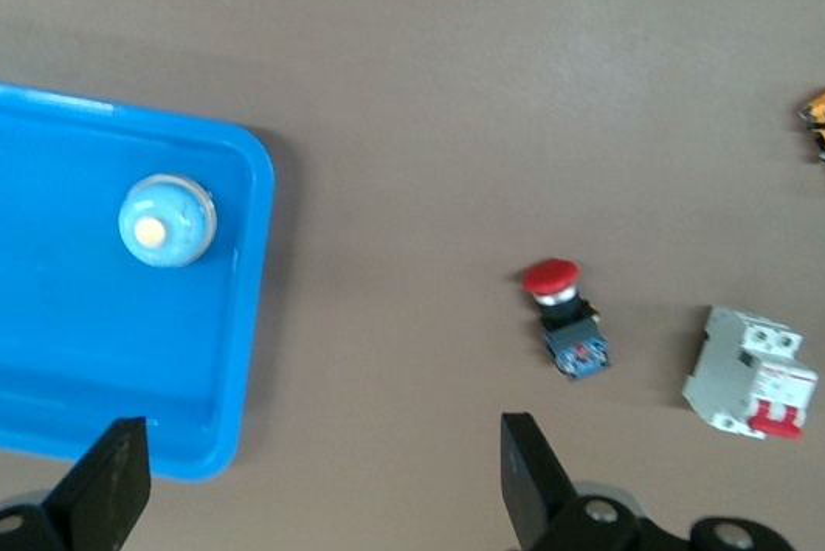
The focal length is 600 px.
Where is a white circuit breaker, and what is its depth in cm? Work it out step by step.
Pixel: (751, 390)
Endpoints: (736, 432), (769, 321)
Span in pixels = √((769 - 736)² + (432 - 321)²) = 116 px
Physical span ≈ 7.6 cm
Distance from the camera = focal length × physical span / span in pixels = 600 × 7.6 / 116 = 39.3 cm
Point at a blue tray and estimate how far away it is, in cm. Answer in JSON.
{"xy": [20, 329], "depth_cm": 45.3}
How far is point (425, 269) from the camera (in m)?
0.435
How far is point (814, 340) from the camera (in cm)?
43.5
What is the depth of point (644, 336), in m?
0.439
